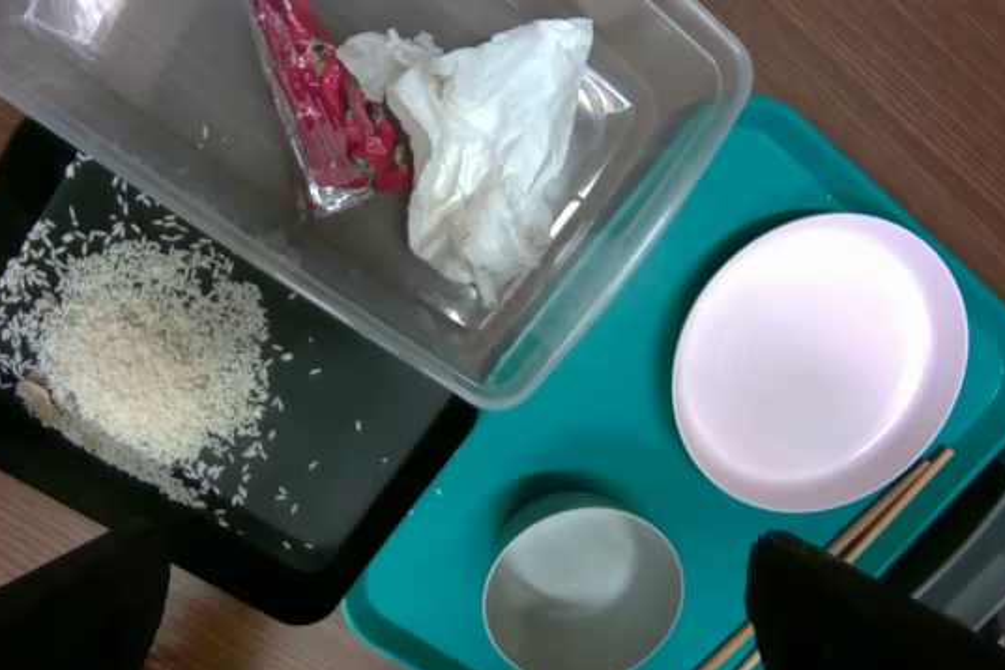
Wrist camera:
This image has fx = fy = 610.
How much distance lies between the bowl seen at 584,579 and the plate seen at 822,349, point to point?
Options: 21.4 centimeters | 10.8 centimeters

21.4 centimeters

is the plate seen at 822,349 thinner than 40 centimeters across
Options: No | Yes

Yes

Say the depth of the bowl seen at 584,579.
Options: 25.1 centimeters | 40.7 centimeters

40.7 centimeters

